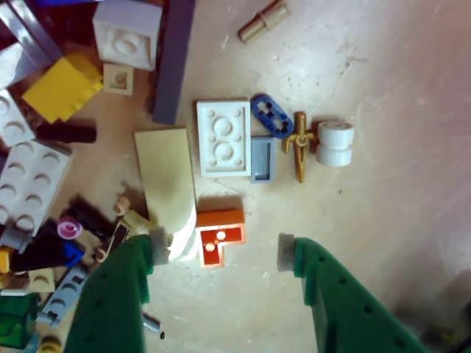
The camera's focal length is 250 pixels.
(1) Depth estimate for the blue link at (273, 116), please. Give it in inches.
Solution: 6 inches.
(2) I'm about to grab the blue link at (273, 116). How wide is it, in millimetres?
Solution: 14 millimetres.
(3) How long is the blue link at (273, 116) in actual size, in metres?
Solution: 0.03 metres.
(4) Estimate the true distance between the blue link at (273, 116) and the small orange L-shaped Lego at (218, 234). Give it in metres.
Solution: 0.08 metres.
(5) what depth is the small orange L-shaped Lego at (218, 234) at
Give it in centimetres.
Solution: 16 centimetres.
